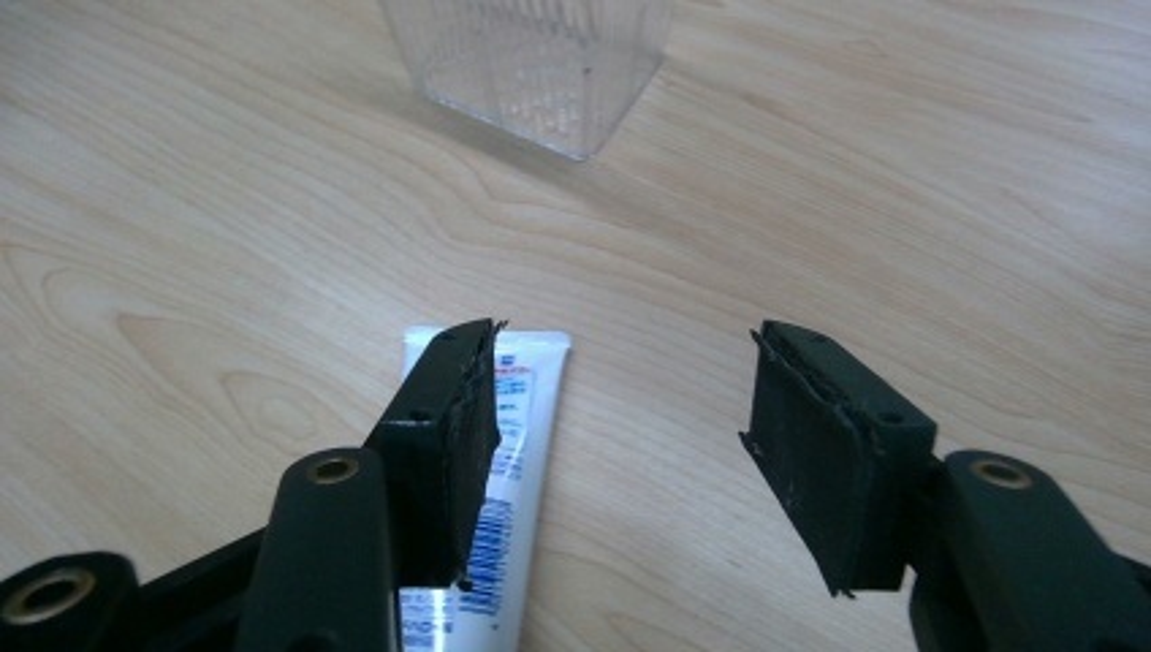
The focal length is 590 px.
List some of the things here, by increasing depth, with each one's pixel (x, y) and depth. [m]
white tube: [527, 365]; 0.210 m
clear plastic container: [555, 74]; 0.229 m

